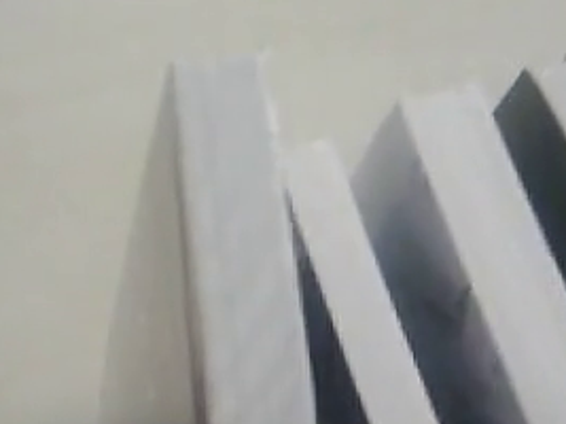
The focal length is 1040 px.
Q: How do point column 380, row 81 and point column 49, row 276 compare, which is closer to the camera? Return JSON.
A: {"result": "point column 49, row 276"}
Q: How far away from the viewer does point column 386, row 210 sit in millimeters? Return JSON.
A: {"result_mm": 212}
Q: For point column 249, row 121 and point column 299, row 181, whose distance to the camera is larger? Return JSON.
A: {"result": "point column 299, row 181"}
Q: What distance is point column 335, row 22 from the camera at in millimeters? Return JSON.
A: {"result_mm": 471}
